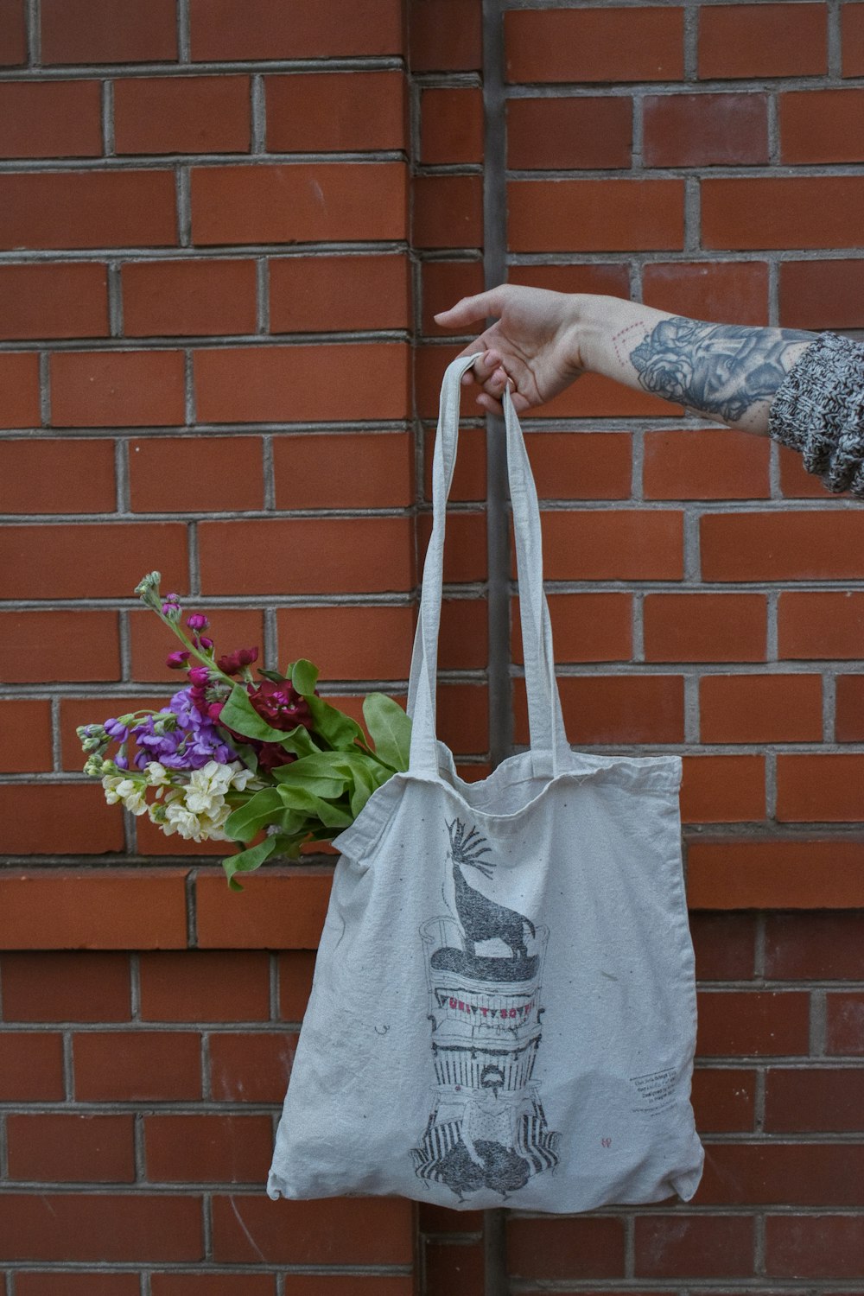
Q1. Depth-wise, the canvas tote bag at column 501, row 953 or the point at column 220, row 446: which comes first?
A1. canvas tote bag at column 501, row 953

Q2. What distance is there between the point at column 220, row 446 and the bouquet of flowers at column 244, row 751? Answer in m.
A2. 0.36

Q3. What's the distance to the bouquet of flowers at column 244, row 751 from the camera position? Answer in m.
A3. 1.33

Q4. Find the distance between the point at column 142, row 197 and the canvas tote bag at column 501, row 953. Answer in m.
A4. 0.79

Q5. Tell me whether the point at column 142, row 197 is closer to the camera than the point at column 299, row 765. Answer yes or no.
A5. No.

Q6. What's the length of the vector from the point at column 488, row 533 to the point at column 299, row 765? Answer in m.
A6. 0.40

